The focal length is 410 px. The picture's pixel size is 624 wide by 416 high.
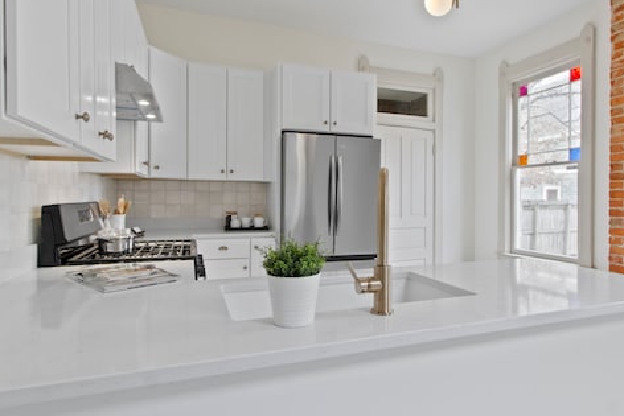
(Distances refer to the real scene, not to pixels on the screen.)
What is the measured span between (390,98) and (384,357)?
12.7ft

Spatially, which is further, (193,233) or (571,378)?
(193,233)

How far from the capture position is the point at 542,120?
385cm

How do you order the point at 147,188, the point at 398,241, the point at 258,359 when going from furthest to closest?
the point at 398,241 > the point at 147,188 > the point at 258,359

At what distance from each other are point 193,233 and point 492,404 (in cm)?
292

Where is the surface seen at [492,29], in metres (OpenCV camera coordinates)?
(1.77, -1.74, 3.83)

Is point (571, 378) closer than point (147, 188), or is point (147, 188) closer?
point (571, 378)

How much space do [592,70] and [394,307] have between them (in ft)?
10.7

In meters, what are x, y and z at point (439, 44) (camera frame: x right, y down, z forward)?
(1.37, -1.75, 4.24)

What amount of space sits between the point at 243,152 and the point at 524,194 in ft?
9.42

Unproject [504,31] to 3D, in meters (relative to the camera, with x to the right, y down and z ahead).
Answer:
(1.89, -1.74, 3.84)

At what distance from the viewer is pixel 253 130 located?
3.69 meters

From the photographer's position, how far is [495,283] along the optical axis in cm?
138

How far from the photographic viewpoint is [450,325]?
3.07ft

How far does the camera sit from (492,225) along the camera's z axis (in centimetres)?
446

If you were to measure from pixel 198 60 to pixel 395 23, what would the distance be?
1.85 metres

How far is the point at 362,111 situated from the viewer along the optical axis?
3743 mm

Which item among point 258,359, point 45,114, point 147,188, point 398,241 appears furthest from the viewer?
point 398,241

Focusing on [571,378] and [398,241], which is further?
[398,241]

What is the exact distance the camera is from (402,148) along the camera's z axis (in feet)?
14.5

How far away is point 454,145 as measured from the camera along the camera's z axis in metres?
4.62

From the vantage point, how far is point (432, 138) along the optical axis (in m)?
4.52

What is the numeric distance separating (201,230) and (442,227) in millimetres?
2574
